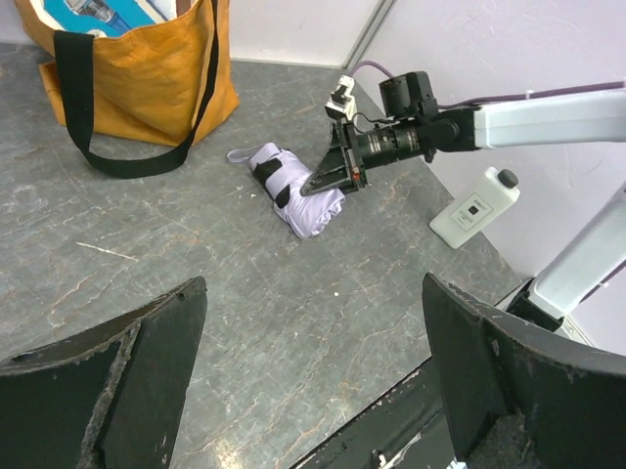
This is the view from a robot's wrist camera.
[INFO] camera-nearest of point (501, 135) and the white bottle at (474, 207): Point (501, 135)
[INFO] true distance the umbrella at (293, 191) to the white bottle at (474, 207): 34.5cm
[INFO] Distance (the table at (245, 313), point (414, 15)): 82.5cm
